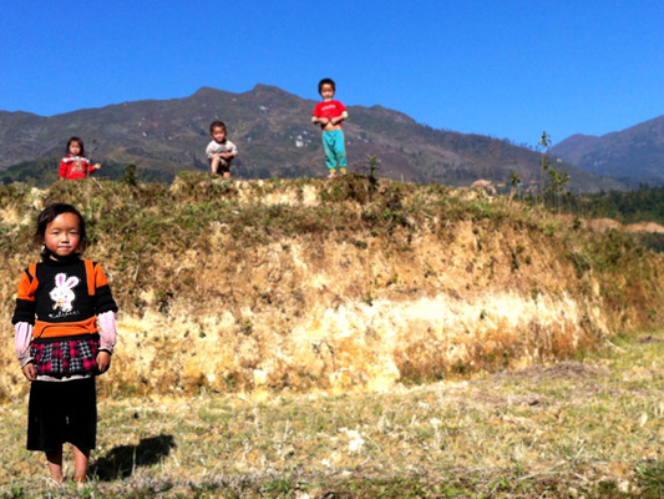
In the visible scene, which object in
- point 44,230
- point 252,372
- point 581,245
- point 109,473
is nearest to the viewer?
point 44,230

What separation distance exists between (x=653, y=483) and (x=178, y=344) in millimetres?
7260

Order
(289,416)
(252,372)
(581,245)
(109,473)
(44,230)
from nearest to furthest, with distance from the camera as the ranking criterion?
(44,230) < (109,473) < (289,416) < (252,372) < (581,245)

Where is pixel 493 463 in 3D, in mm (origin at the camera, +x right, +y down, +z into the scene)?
(1544, 2037, 5374)

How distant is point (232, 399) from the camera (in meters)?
8.78

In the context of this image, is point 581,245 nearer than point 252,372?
No

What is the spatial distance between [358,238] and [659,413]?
19.6 feet

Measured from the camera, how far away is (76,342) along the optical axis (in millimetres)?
4550

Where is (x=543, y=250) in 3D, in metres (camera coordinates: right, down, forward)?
(5.17, 0.01, 13.72)

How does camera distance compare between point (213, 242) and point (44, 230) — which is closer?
point (44, 230)

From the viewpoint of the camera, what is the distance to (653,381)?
345 inches

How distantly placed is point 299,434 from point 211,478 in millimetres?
2447

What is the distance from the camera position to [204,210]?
11.3 m

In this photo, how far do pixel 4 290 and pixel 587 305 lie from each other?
1287 cm

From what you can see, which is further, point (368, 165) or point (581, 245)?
point (581, 245)

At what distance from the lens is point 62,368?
14.7ft

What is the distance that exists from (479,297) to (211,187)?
619 cm

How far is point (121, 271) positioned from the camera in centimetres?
982

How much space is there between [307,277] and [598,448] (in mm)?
5817

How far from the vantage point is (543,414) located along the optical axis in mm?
7007

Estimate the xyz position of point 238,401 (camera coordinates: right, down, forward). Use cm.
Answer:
(-143, 231, 873)

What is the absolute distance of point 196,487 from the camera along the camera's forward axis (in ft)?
12.8

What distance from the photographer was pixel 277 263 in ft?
33.8
